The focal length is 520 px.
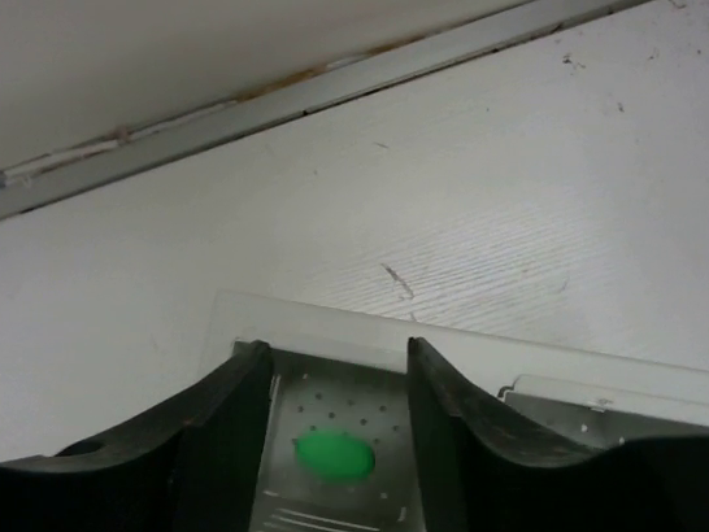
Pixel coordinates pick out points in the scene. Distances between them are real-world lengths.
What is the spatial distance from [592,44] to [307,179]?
8.00 inches

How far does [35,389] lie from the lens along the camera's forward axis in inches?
12.19

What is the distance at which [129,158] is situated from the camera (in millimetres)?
345

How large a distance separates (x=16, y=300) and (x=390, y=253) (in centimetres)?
23.9

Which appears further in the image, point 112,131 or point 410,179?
point 112,131

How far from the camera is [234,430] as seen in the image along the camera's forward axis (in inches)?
4.07

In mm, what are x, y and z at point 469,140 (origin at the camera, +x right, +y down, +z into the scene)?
(72, -78, 323)

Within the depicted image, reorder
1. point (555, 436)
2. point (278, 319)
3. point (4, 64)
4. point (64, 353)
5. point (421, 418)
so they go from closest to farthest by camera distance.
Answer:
point (555, 436) → point (421, 418) → point (278, 319) → point (4, 64) → point (64, 353)

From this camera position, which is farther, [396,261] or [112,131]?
[112,131]

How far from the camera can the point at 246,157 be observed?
333mm

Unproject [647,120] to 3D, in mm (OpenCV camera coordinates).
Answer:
(181, -90, 317)

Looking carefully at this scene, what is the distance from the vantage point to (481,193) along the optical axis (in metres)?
0.31

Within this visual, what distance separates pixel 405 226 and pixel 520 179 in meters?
0.08

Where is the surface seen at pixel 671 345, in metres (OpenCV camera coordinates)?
(0.180, 0.045, 0.286)

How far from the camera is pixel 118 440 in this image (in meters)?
0.08

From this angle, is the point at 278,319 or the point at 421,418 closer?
the point at 421,418

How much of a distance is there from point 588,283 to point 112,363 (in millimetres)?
289

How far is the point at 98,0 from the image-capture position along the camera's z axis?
0.26m

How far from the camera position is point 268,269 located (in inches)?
12.38

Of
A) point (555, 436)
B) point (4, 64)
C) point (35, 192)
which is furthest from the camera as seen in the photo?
point (35, 192)

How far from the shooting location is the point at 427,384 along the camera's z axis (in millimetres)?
107

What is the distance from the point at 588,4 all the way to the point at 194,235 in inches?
11.97

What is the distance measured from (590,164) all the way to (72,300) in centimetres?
33.2
